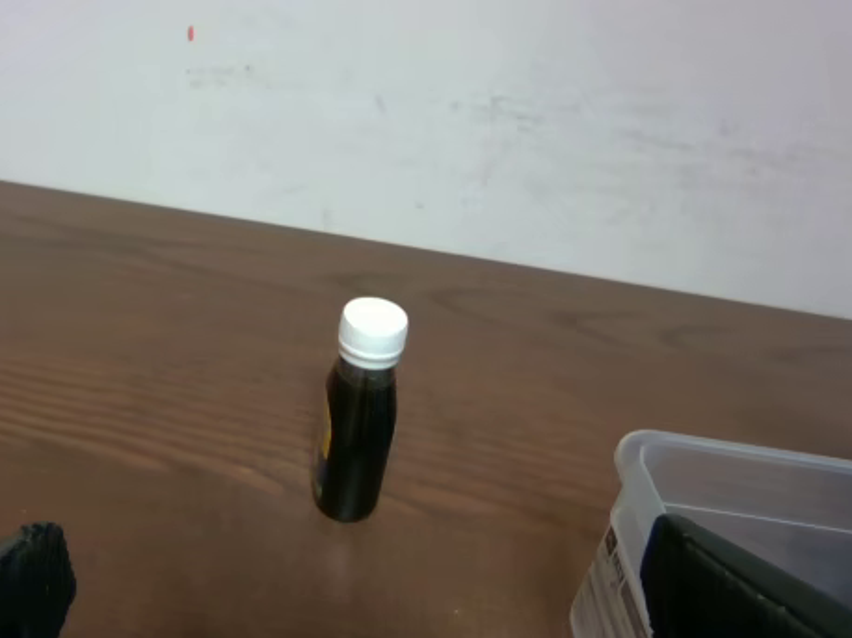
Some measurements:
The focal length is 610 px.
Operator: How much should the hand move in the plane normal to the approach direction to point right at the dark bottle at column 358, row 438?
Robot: right 7 mm; down 93 mm
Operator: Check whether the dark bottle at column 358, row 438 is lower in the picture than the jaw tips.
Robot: no
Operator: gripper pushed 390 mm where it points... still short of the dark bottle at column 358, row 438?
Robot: no
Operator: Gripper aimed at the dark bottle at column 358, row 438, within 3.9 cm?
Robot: no
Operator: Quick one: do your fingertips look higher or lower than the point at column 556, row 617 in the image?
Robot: higher
